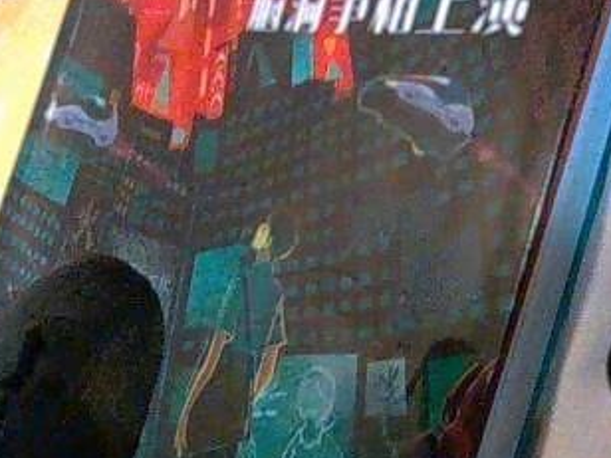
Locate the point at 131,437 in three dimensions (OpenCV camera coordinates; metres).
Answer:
(-0.019, 0.023, 0.089)

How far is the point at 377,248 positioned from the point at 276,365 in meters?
0.03

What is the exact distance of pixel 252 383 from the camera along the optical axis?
13.7cm

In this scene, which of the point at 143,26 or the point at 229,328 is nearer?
the point at 229,328

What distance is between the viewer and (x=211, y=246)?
0.498 ft

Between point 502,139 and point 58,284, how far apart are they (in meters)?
0.06

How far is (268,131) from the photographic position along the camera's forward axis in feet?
0.48

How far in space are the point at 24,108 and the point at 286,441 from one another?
0.12m

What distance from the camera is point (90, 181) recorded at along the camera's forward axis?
184 mm

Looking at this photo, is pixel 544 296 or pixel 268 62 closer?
pixel 544 296

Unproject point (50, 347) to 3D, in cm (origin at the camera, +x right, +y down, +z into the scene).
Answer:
(-2.4, 1.1, 7.7)

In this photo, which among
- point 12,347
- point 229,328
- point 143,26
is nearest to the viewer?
point 12,347

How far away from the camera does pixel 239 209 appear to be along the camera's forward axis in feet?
0.49

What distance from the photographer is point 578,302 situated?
0.372 ft

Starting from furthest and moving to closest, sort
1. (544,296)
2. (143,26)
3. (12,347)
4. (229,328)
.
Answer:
(143,26) > (229,328) > (544,296) > (12,347)

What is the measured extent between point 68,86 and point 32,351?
0.441 feet

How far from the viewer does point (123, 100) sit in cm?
18.2

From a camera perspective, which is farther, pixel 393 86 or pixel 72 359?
pixel 393 86

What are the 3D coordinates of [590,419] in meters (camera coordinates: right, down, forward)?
(0.040, 0.027, 0.110)

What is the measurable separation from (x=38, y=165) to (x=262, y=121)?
7.7cm

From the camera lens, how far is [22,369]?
0.07m

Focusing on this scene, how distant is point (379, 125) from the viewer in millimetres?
129

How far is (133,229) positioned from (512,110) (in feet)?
0.29
